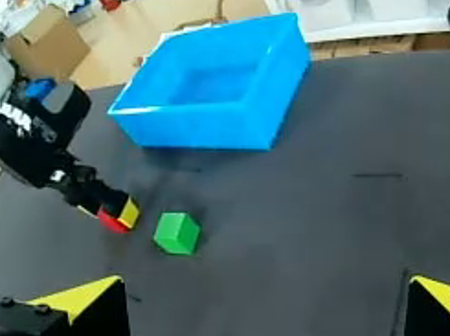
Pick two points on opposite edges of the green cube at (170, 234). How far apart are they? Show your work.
Actual size ≈ 4.7 cm
Opposite edges: (153, 234), (201, 234)
Apparent size = 201 - 153 = 48 px
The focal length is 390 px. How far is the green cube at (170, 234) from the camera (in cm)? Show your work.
Distance from the camera = focal length × actual size / apparent size = 390 × 4.7 / 48 = 38.2 cm
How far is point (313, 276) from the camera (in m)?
0.30
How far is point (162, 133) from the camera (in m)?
0.46
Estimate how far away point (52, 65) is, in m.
2.85
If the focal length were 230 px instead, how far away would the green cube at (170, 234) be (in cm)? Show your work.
Distance from the camera = focal length × actual size / apparent size = 230 × 4.7 / 48 = 22.5 cm
